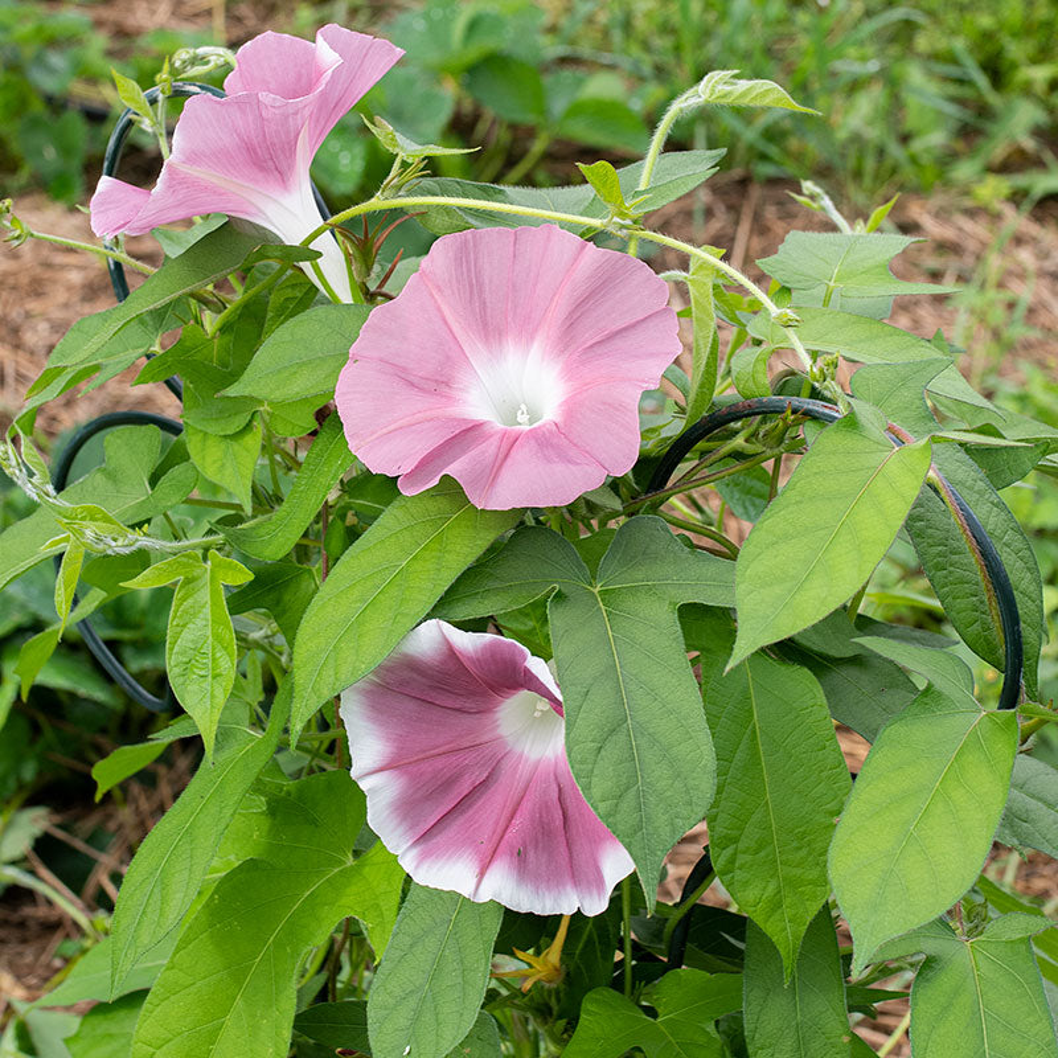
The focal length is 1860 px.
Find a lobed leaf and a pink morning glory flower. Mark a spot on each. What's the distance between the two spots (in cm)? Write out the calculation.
Lobed leaf: pixel (619, 672), depth ≈ 52.5 cm
Pink morning glory flower: pixel (509, 368), depth ≈ 56.7 cm
Offset across the image ≈ 9.5 cm
Depth offset = 56.7 - 52.5 = 4.2 cm
Distance = √(offset across the image² + depth offset²) = √(9.5² + 4.2²) = 10.4 cm
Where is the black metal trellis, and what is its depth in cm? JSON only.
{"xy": [653, 486], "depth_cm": 59.1}
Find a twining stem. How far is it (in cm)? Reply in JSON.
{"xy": [579, 222], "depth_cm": 55.8}
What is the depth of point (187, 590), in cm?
56.2
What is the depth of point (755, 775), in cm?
54.6
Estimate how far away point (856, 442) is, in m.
0.510
